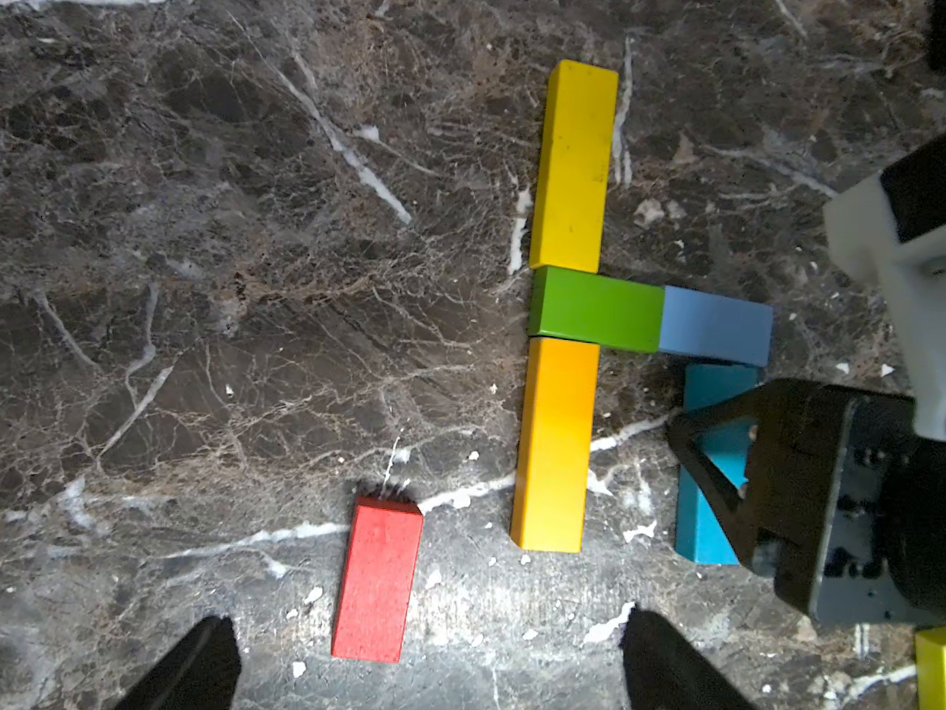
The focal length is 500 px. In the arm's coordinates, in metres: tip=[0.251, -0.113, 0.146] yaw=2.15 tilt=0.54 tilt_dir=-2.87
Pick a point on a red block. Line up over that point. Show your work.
Red block: at (387, 527)
Spot straight below the gripper: (370, 485)
Offset right in the image: about 0.006 m
Offset up in the image: about -0.015 m
Image right, in the arm's axes = (cos(yaw), sin(yaw)) = (cos(2.15), sin(2.15)) = (-0.547, 0.837)
Image up, in the arm's axes = (-sin(yaw), cos(yaw)) = (-0.837, -0.547)
Move = offset right * image right + offset up * image up = 0.006 * (-0.547, 0.837) + (-0.015) * (-0.837, -0.547) = (0.009, 0.013) m
New position = tip + move = (0.251, -0.113) + (0.009, 0.013) = (0.260, -0.100) m
Distance to move = sqrt(0.009^2 + 0.013^2) = 0.016 m
Lined up to begin with (within 0.02 m)? 0.016 < 0.02, so yes
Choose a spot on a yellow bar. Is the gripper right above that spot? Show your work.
Yellow bar: at (560, 395)
Spot straight below the gripper: (370, 485)
Offset right in the image: about 0.085 m
Offset up in the image: about 0.038 m
Image right, in the arm's axes = (cos(yaw), sin(yaw)) = (cos(2.15), sin(2.15)) = (-0.547, 0.837)
Image up, in the arm's axes = (-sin(yaw), cos(yaw)) = (-0.837, -0.547)
Move = offset right * image right + offset up * image up = 0.085 * (-0.547, 0.837) + 0.038 * (-0.837, -0.547) = (-0.078, 0.050) m
New position = tip + move = (0.251, -0.113) + (-0.078, 0.050) = (0.173, -0.063) m
Distance to move = sqrt((-0.078)^2 + 0.050^2) = 0.093 m
Lined up (within 0.02 m)? 0.093 >= 0.02, so no
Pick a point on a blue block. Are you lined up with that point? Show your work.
Blue block: at (712, 327)
Spot straight below the gripper: (370, 485)
Offset right in the image: about 0.163 m
Offset up in the image: about 0.068 m
Image right, in the arm's axes = (cos(yaw), sin(yaw)) = (cos(2.15), sin(2.15)) = (-0.547, 0.837)
Image up, in the arm's axes = (-sin(yaw), cos(yaw)) = (-0.837, -0.547)
Move = offset right * image right + offset up * image up = 0.163 * (-0.547, 0.837) + 0.068 * (-0.837, -0.547) = (-0.146, 0.099) m
New position = tip + move = (0.251, -0.113) + (-0.146, 0.099) = (0.105, -0.014) m
Distance to move = sqrt((-0.146)^2 + 0.099^2) = 0.176 m
Lined up (within 0.02 m)? 0.176 >= 0.02, so no
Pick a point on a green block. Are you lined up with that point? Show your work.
Green block: at (584, 306)
Spot straight below the gripper: (370, 485)
Offset right in the image: about 0.097 m
Offset up in the image: about 0.077 m
Image right, in the arm's axes = (cos(yaw), sin(yaw)) = (cos(2.15), sin(2.15)) = (-0.547, 0.837)
Image up, in the arm's axes = (-sin(yaw), cos(yaw)) = (-0.837, -0.547)
Move = offset right * image right + offset up * image up = 0.097 * (-0.547, 0.837) + 0.077 * (-0.837, -0.547) = (-0.118, 0.039) m
New position = tip + move = (0.251, -0.113) + (-0.118, 0.039) = (0.133, -0.074) m
Distance to move = sqrt((-0.118)^2 + 0.039^2) = 0.124 m
Lined up (within 0.02 m)? 0.124 >= 0.02, so no
